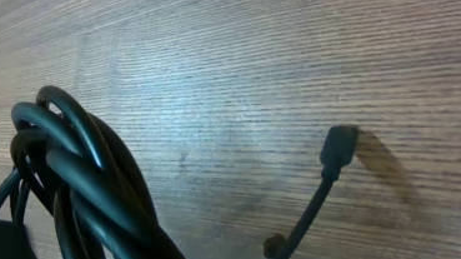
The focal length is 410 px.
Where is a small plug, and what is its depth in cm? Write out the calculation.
Location: (344, 134)
Opposite edges: (328, 178), (346, 126)
Apparent span = √((346 − 328)² + (178 − 126)²) = 55 px
Physical span ≈ 2.5 cm
Depth = focal length × physical span ÷ apparent span = 410 × 2.5 ÷ 55 = 18.6 cm
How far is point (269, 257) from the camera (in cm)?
19.7
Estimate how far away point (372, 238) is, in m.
0.172
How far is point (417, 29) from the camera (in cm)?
17.1
